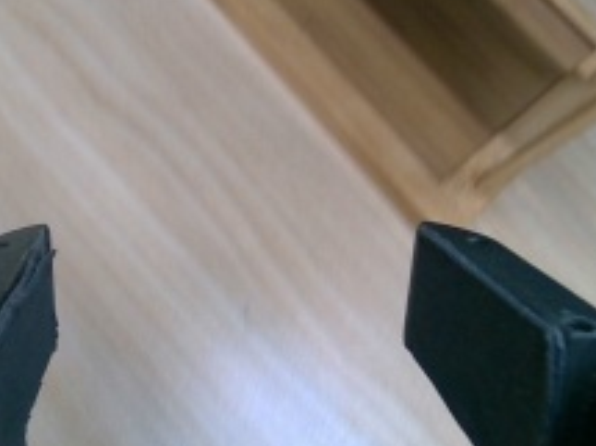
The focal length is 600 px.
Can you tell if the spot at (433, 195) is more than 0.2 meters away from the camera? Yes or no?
Yes.
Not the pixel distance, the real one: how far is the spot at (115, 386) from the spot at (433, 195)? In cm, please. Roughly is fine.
16
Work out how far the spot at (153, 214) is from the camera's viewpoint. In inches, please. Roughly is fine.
8
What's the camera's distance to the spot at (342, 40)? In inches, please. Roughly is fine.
12
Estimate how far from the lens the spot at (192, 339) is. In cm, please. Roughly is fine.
20
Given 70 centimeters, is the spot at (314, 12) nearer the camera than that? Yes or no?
Yes.
